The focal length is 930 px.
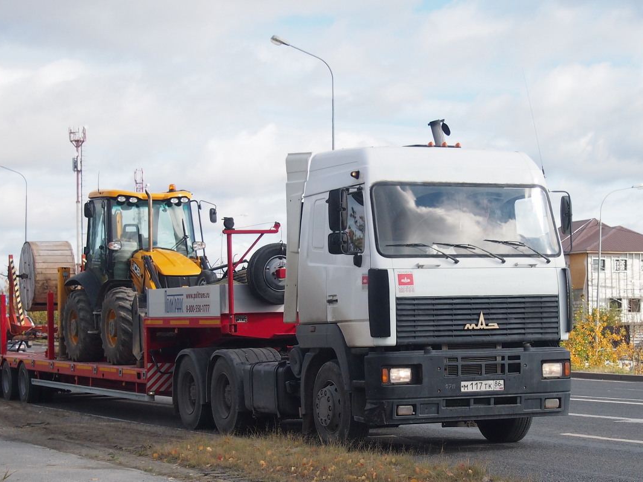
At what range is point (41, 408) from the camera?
1698 cm

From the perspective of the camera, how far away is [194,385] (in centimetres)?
1253

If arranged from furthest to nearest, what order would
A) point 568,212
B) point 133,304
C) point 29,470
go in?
point 133,304, point 568,212, point 29,470

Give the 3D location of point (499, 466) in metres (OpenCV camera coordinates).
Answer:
(1.67, 2.11, 8.71)

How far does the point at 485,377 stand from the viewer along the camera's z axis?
9.21 meters

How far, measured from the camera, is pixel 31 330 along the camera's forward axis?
19.8m

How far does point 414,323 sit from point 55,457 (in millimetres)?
3848

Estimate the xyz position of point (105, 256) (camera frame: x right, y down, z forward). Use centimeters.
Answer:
(-372, 27, 1598)

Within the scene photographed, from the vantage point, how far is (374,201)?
9362 mm

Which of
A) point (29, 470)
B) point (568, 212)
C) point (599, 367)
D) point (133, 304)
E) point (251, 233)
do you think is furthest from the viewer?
point (599, 367)

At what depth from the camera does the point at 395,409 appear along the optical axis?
29.4 ft

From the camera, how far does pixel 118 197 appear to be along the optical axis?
52.4ft

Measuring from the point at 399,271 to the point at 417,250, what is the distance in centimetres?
33

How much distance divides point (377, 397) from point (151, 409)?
8474 millimetres

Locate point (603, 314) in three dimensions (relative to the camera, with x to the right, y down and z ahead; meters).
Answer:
(10.50, 2.74, 34.71)

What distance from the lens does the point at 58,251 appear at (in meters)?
18.6

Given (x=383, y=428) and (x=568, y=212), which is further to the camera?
(x=383, y=428)

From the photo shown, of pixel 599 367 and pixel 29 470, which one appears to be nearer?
pixel 29 470

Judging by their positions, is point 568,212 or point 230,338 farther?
point 230,338

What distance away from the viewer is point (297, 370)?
1047 cm

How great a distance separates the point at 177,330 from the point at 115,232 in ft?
11.1

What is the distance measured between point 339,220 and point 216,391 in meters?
3.70

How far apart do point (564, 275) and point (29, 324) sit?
13924 millimetres
